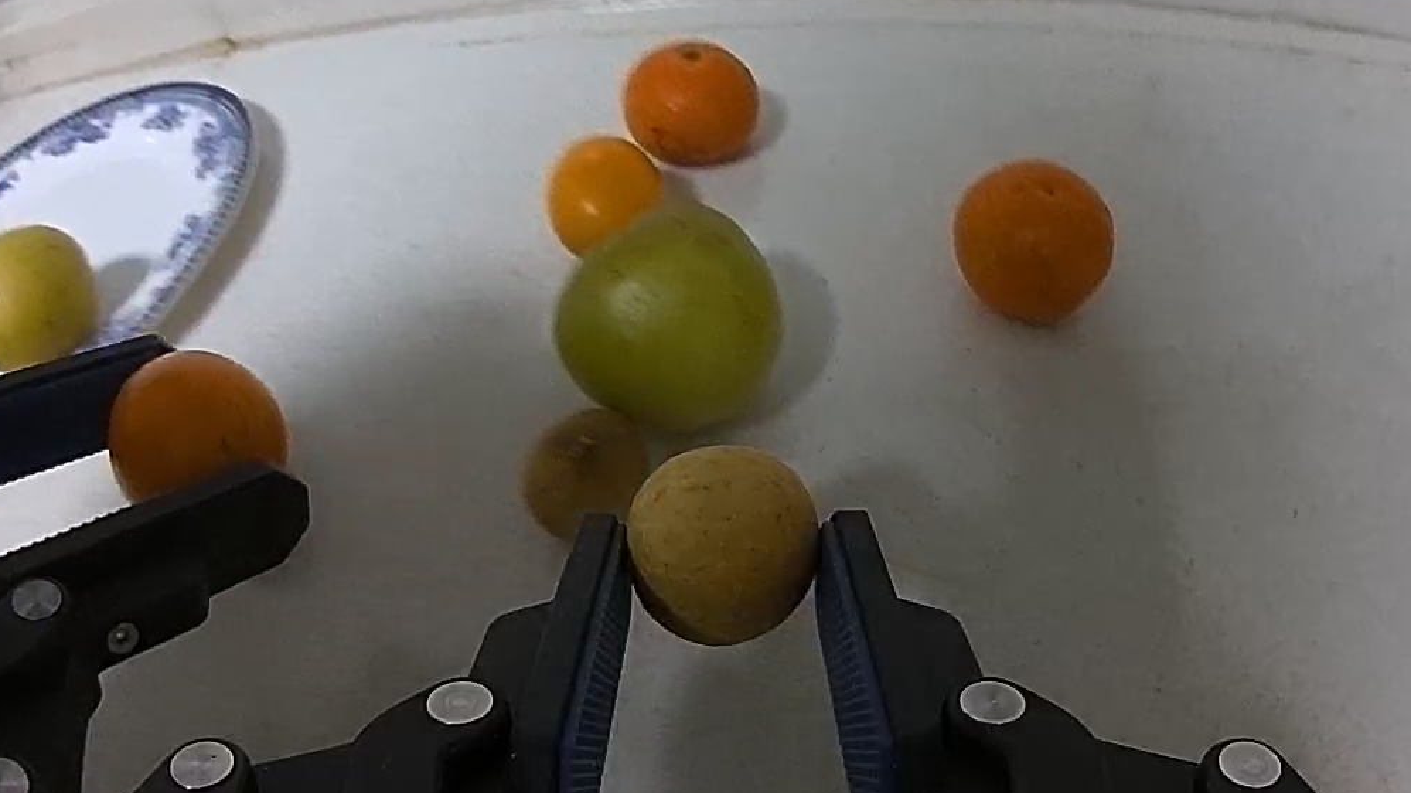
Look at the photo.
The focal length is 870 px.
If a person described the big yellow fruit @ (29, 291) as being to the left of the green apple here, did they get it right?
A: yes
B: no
A
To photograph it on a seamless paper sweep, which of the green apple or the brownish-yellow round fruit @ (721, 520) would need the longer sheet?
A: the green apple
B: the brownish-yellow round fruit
A
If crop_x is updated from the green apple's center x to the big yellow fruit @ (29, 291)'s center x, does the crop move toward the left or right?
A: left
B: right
A
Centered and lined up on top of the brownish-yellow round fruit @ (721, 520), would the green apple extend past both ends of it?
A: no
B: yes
B
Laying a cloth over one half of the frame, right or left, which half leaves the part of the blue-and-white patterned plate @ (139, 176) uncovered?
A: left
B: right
B
